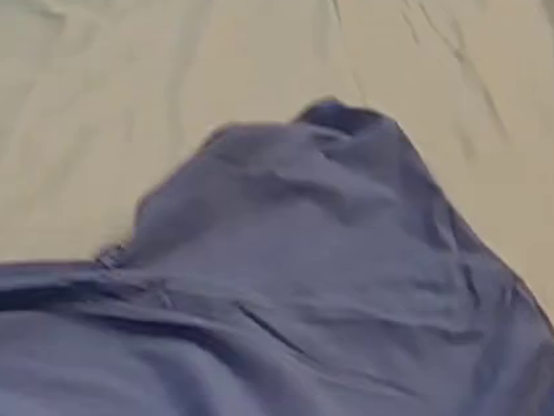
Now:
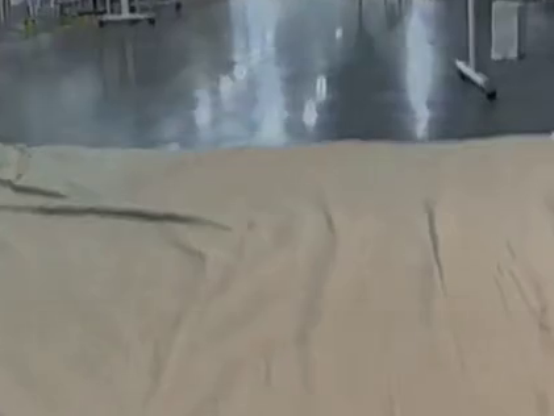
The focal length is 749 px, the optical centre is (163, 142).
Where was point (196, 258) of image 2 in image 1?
[55, 21]
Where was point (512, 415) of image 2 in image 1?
[431, 159]
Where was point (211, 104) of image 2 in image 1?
out of view
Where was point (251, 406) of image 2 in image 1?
[109, 170]
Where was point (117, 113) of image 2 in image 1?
out of view
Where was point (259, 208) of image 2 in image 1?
out of view
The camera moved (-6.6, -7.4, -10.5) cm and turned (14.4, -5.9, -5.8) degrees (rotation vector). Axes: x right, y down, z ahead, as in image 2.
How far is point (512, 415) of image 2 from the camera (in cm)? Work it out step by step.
Match in image 1: (431, 159)
Lens distortion: too large to triangulate
Estimated depth ≈ 53.0 cm
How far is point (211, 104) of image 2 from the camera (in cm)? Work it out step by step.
Match in image 1: out of view, so can't triangulate
Estimated depth ≈ 354.3 cm
